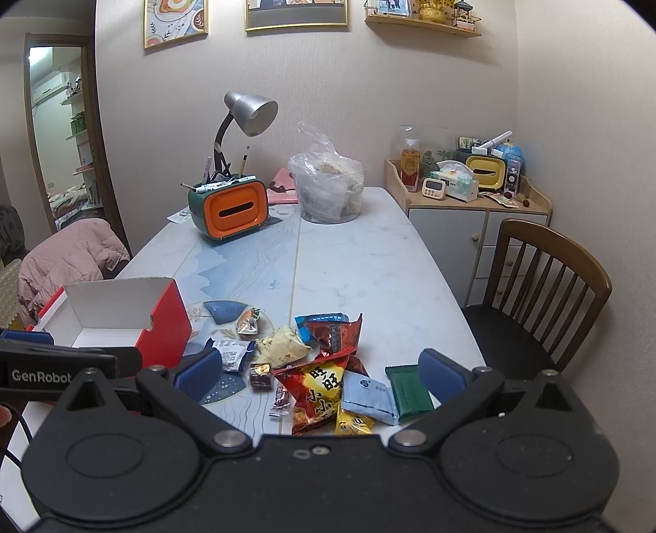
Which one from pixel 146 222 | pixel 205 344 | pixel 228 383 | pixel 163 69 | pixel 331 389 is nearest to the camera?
pixel 331 389

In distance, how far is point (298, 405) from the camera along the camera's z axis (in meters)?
0.333

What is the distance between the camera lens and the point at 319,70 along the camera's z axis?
947 mm

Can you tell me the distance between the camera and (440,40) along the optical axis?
851mm

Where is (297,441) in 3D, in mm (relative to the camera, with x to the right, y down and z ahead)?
(-5, 33, 56)

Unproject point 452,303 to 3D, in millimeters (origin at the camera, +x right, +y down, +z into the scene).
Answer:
(242, 46, 530)

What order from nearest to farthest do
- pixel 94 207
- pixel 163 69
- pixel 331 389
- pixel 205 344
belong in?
pixel 331 389 < pixel 205 344 < pixel 163 69 < pixel 94 207

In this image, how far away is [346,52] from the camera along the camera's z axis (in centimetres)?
90.5

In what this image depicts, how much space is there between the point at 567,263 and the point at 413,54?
0.918 meters

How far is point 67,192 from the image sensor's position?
9.560 feet

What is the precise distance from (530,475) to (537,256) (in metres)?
1.015

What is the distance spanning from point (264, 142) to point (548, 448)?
123.3cm

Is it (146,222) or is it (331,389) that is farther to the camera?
(146,222)

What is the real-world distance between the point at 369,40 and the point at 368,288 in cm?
96.0

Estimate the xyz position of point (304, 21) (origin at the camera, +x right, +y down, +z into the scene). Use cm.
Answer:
(-6.4, -94.7, 82.4)

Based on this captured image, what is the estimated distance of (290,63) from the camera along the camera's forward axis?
3.055 ft

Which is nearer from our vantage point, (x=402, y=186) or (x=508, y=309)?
(x=402, y=186)

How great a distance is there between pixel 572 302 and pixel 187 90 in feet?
5.162

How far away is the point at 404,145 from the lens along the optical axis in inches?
39.00

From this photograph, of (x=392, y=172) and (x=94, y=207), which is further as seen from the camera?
(x=94, y=207)

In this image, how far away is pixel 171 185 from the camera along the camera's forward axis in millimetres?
1182

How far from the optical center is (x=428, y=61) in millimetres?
904

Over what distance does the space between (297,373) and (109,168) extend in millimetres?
1401
